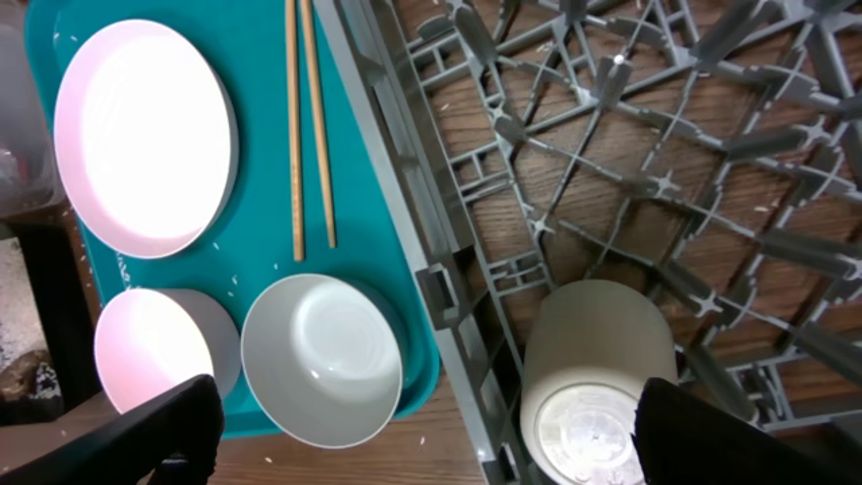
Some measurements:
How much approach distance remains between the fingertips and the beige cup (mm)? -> Approximately 52 mm
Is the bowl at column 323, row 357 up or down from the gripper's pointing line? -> Down
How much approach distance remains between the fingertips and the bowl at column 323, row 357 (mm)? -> Approximately 194 mm
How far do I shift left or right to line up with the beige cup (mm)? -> Right: 60 mm
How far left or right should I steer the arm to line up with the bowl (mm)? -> Left: 80 mm
